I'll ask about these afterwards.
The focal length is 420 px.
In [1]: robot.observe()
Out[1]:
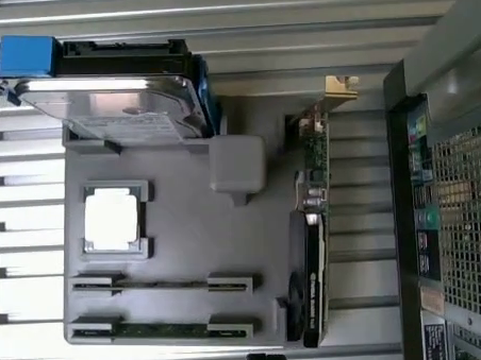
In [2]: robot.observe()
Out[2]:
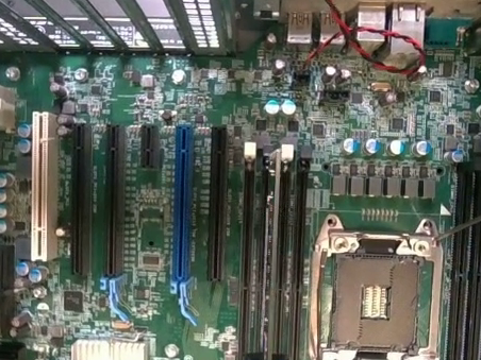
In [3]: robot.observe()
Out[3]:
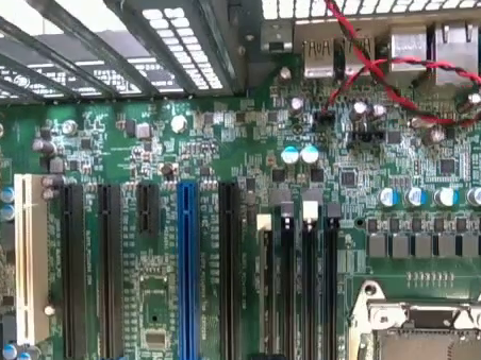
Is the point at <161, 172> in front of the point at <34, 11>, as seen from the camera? no
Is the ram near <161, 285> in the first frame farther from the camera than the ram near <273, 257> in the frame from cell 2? yes
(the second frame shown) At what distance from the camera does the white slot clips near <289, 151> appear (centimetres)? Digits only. 23.2
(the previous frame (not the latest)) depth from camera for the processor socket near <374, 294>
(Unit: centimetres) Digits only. 24.7
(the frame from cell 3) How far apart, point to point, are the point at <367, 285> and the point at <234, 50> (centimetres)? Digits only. 12.6
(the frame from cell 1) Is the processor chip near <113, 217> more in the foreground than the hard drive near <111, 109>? no
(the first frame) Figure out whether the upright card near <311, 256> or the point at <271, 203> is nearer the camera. upright card near <311, 256>
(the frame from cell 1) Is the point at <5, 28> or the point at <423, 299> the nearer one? point at <423, 299>
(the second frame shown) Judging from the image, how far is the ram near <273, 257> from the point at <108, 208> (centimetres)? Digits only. 10.1
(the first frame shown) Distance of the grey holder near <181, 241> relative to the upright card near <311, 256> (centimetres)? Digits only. 12.1
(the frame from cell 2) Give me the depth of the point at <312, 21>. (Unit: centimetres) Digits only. 24.0
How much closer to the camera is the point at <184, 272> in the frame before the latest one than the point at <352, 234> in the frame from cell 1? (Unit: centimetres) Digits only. 11.3
